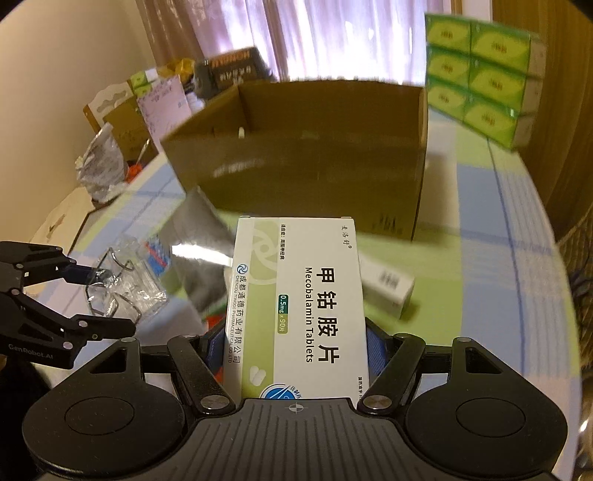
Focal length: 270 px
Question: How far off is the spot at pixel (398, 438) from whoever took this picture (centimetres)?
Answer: 4.4

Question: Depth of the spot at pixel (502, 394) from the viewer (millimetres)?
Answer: 50

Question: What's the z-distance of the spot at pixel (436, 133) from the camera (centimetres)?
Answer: 46.6

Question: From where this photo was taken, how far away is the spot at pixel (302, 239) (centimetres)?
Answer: 14.2

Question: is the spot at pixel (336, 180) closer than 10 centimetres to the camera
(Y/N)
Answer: N

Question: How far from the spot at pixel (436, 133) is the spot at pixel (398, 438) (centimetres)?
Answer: 57.1

